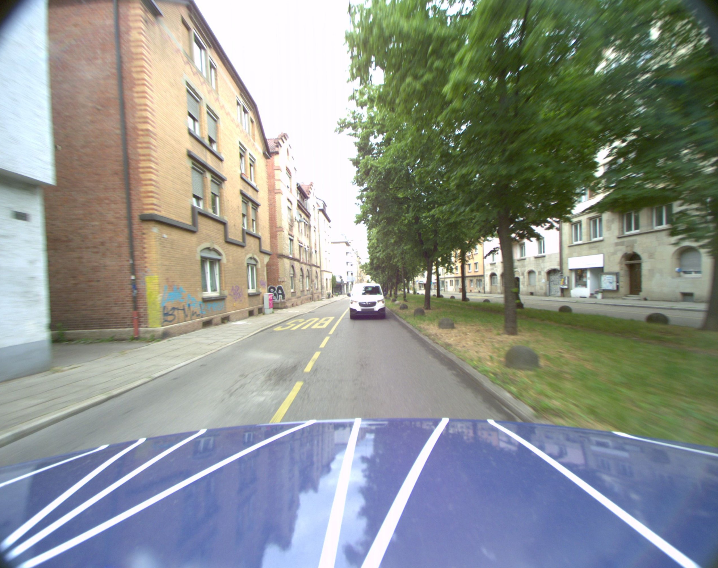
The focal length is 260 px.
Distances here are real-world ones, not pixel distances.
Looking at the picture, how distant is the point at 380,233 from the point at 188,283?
9.02 metres

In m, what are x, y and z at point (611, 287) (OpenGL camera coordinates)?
(18.66, -0.25, -19.17)

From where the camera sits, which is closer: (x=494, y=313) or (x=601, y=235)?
(x=494, y=313)

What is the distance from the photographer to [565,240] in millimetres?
23556

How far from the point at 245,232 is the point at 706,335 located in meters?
17.5

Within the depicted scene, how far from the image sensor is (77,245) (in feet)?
27.1

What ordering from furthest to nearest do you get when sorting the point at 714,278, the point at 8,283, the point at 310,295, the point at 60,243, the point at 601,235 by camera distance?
the point at 310,295 > the point at 601,235 > the point at 60,243 > the point at 714,278 > the point at 8,283

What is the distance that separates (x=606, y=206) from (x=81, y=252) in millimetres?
13902

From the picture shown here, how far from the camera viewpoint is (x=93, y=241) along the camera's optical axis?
8256mm

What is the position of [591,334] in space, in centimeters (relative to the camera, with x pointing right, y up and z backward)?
(658, -142, -729)

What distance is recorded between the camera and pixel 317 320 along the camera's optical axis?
13843mm

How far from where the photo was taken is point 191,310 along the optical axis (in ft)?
32.6

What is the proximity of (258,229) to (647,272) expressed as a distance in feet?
83.2

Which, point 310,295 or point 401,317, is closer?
point 401,317

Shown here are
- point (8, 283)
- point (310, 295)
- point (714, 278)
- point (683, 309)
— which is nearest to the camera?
point (8, 283)

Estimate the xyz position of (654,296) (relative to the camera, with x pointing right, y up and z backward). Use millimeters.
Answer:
(18702, -784, -16362)

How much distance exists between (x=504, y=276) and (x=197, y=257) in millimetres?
10860

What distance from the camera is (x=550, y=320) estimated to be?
984 cm

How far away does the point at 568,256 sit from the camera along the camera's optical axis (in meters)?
23.3

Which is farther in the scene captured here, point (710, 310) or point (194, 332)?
point (194, 332)

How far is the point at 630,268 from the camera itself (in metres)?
18.3

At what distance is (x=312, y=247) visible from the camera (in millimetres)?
33356

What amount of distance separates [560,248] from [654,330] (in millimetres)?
20853
